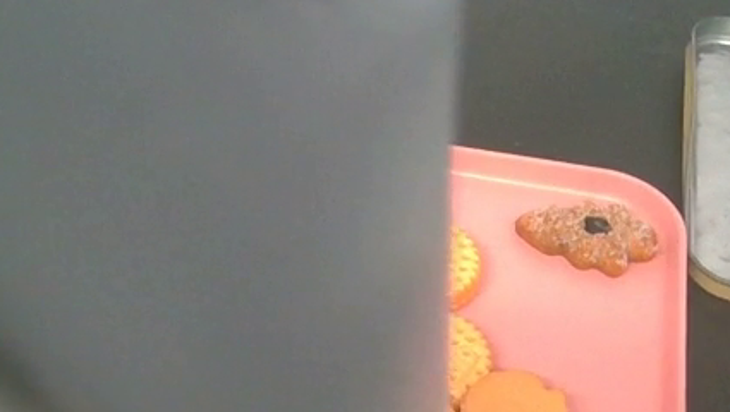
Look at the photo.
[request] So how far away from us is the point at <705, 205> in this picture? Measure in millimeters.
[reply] 337 millimeters
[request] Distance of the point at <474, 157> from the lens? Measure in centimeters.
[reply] 35.4 centimeters
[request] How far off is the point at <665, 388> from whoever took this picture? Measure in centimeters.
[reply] 27.0 centimeters
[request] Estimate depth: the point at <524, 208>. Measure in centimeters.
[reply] 34.0 centimeters
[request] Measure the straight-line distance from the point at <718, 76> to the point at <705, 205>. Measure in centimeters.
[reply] 10.0 centimeters
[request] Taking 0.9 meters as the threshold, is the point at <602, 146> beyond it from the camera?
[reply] No
